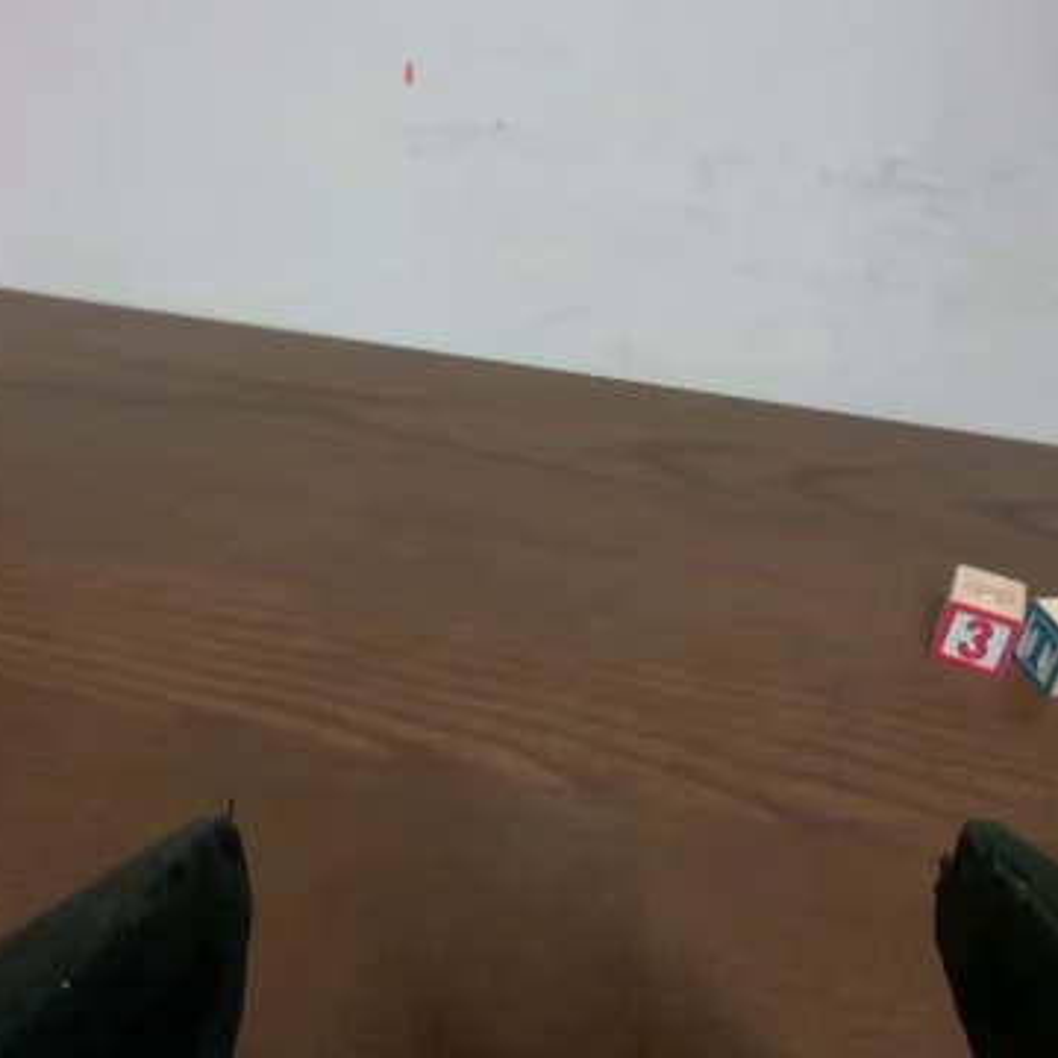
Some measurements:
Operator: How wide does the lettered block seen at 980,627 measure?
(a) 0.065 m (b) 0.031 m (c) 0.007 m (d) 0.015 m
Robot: b
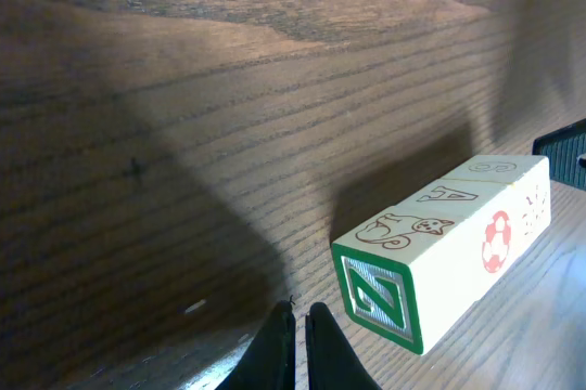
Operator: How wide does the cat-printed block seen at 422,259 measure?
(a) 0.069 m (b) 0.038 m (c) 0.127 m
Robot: b
